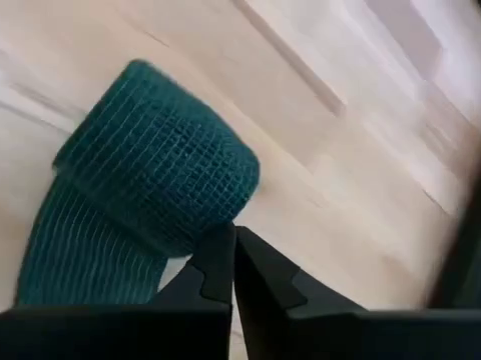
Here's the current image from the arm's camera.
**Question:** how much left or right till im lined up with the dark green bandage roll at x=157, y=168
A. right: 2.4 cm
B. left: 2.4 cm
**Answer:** B.

